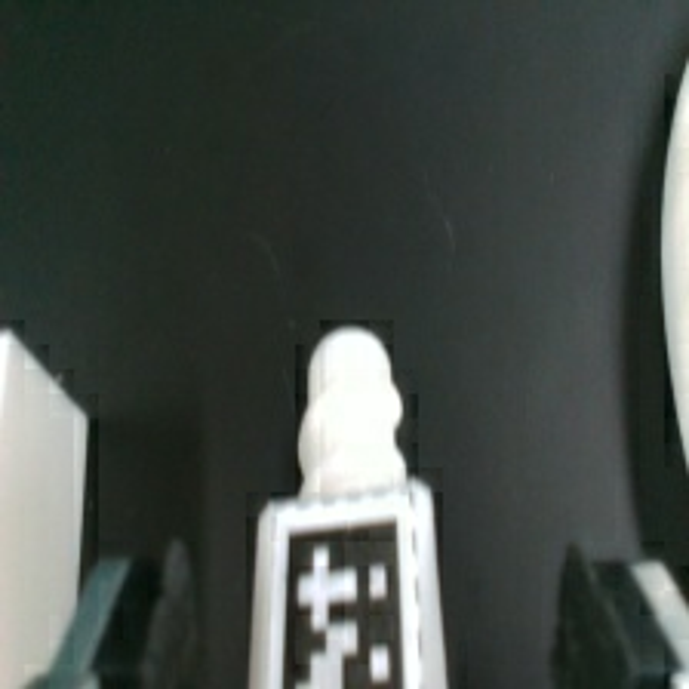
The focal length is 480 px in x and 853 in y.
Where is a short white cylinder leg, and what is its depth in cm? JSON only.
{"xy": [352, 462], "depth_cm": 9.4}
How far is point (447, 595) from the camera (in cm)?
11.3
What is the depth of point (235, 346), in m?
0.140
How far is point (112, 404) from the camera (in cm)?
14.1
